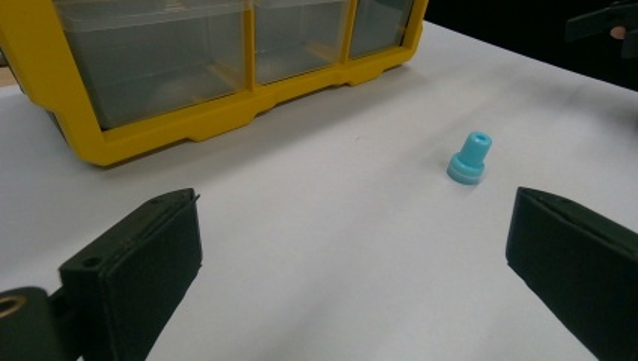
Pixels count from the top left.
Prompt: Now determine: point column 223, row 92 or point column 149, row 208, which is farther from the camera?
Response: Point column 223, row 92

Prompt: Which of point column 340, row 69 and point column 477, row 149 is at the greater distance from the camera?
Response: Point column 340, row 69

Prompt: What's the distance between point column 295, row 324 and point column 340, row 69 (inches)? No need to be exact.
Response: Approx. 10 inches

